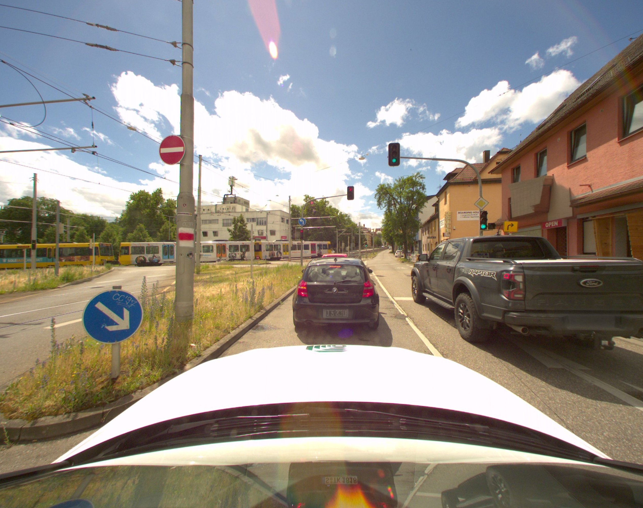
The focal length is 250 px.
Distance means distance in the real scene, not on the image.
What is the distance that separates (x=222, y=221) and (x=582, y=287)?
259 feet

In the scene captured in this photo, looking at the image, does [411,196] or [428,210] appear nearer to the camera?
[411,196]

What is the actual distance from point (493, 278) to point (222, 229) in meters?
77.5

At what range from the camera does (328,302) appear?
4.49 metres

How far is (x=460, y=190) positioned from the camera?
25986 millimetres

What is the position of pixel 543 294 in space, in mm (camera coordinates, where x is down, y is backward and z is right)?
(456, -2811, 2516)

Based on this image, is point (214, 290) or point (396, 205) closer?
point (214, 290)

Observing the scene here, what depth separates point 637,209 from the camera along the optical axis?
7115 millimetres

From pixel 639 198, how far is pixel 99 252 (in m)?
46.5

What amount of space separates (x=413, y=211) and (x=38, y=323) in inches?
1491

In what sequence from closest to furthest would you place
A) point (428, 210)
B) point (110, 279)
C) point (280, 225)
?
point (110, 279) < point (428, 210) < point (280, 225)

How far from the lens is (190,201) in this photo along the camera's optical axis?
4985 millimetres

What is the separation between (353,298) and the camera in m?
4.51

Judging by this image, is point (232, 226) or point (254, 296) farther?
point (232, 226)

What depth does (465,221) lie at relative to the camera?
2589cm

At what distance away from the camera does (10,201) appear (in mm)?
61795

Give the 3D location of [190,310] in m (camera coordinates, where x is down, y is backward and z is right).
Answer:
(1.09, -4.85, -2.55)

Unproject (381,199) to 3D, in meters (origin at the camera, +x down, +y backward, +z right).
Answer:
(-8.38, -38.27, 9.20)

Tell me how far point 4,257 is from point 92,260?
14.9m

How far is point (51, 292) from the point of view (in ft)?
33.5

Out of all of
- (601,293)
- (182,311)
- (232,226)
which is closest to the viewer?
(601,293)

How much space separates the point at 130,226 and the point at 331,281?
8331 cm

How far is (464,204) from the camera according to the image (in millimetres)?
25878
